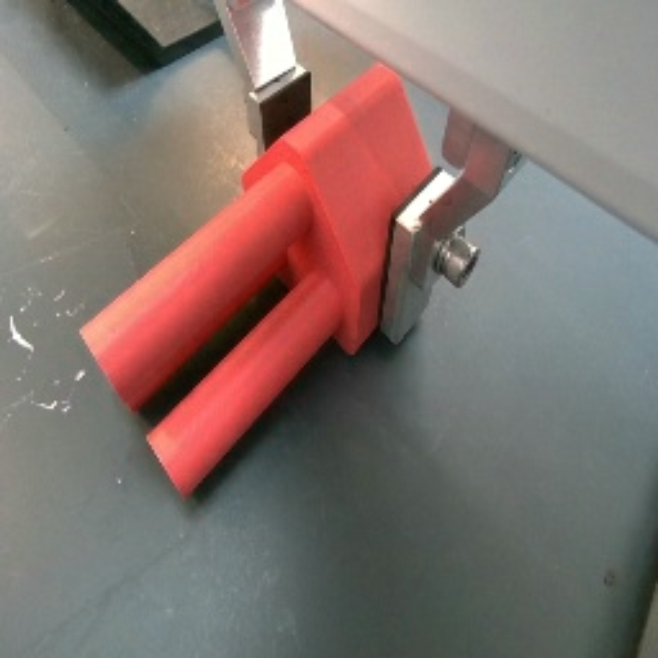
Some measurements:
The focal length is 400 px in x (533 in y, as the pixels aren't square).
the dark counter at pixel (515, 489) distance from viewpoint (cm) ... 12.0
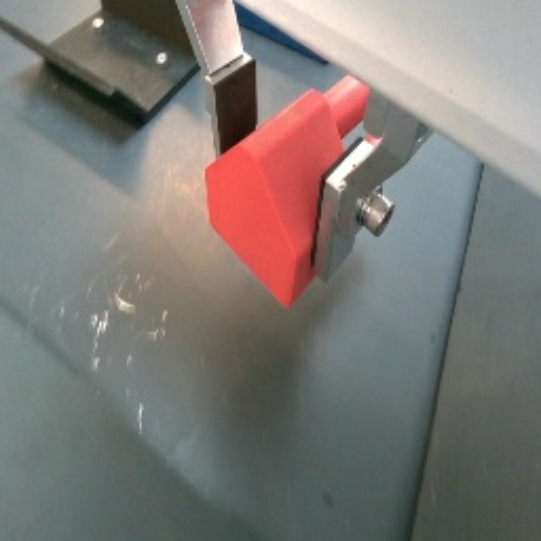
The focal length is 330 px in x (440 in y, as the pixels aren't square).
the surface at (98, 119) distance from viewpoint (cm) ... 26.5
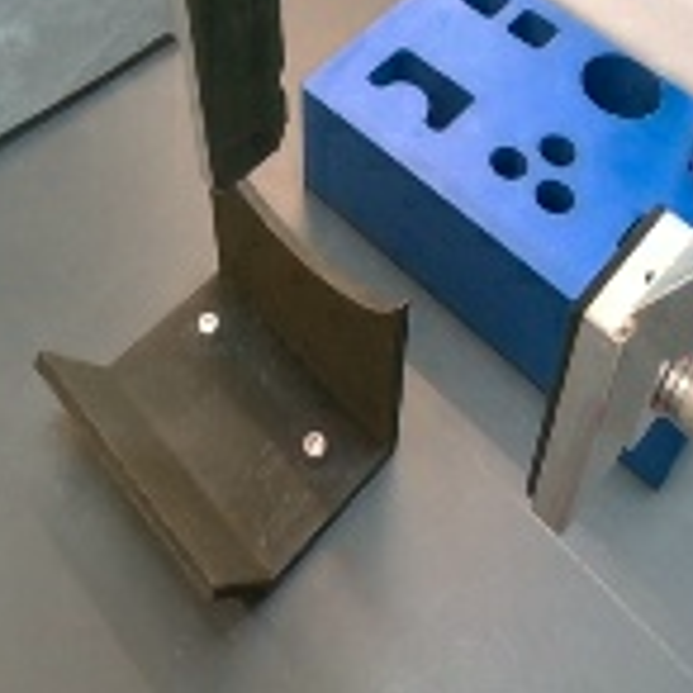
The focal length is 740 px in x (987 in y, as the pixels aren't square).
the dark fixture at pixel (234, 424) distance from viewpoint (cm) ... 33.9
